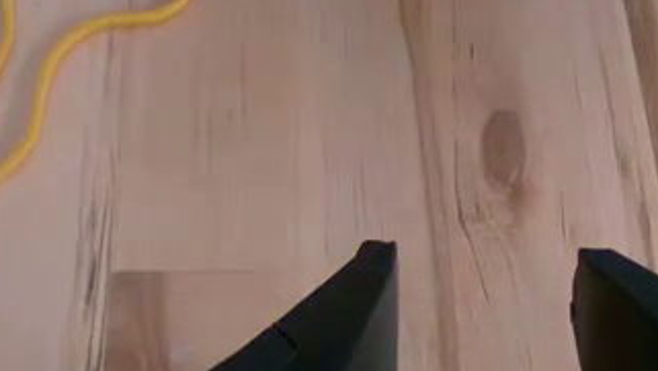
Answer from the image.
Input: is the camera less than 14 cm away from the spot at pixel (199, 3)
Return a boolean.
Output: false
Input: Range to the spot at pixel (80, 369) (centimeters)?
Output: 15.0 cm
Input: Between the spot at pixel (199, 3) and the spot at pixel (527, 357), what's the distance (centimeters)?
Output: 13.4 cm
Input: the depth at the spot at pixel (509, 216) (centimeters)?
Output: 19.8 cm
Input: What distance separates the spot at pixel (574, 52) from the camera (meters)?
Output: 0.227 m
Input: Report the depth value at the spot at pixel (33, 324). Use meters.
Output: 0.150 m
